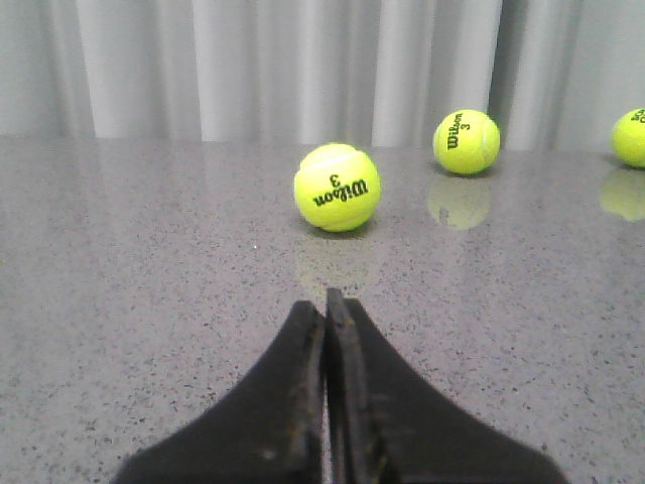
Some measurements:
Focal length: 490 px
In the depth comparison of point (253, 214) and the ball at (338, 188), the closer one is the ball at (338, 188).
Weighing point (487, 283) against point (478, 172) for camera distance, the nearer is point (487, 283).
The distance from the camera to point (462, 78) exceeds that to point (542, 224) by 22 cm.
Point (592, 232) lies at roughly 40 cm from the camera.
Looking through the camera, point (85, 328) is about 27 cm away.
